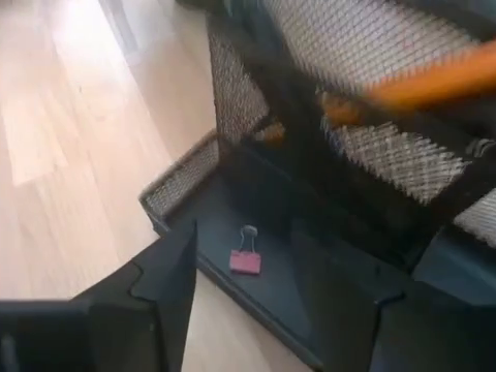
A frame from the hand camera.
If the orange pencil near x=464, y=71 is pushed straight away from the small red binder clip near x=245, y=257, which way does the orange pencil near x=464, y=71 slide in the image, left or right? Return JSON.
=> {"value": "right"}
Taking min over x of the image's centre point and the orange pencil near x=464, y=71, which would be picked, the object or the centre? Return JSON.
=> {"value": "the centre"}
If a scanner read this picture from top to bottom, which of the small red binder clip near x=245, y=257 or the orange pencil near x=464, y=71 would get scanned first? Return JSON.
=> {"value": "the orange pencil"}
With fake shallow focus locked on the nearest part of the scene, which of the small red binder clip near x=245, y=257 or the orange pencil near x=464, y=71 would look crisper? Return JSON.
=> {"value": "the orange pencil"}
